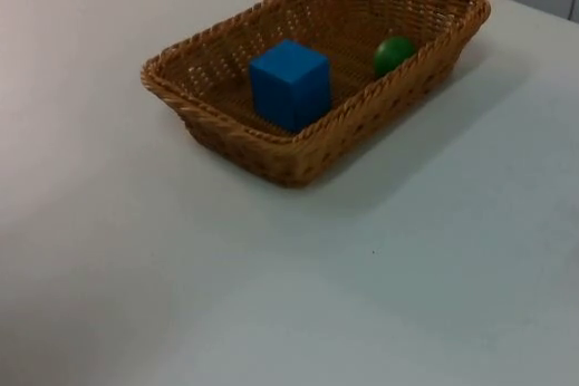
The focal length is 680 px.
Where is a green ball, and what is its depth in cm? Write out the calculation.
Pixel: (395, 50)
Edges: (374, 66), (408, 40)
Apparent span = √((408 - 374)² + (66 - 40)²) = 43 px
Physical span ≈ 4.0 cm
Distance = focal length · physical span / apparent span = 680 · 4.0 / 43 = 63.3 cm
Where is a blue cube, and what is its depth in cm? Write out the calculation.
Pixel: (291, 75)
Edges: (252, 88), (329, 84)
Apparent span = √((329 - 252)² + (88 - 84)²) = 77 px
Physical span ≈ 6.7 cm
Distance = focal length · physical span / apparent span = 680 · 6.7 / 77 = 59.2 cm
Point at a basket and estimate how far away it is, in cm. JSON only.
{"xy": [200, 75], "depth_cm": 62.3}
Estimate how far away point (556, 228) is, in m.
0.539
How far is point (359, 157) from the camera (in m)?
0.600
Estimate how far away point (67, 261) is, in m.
0.524
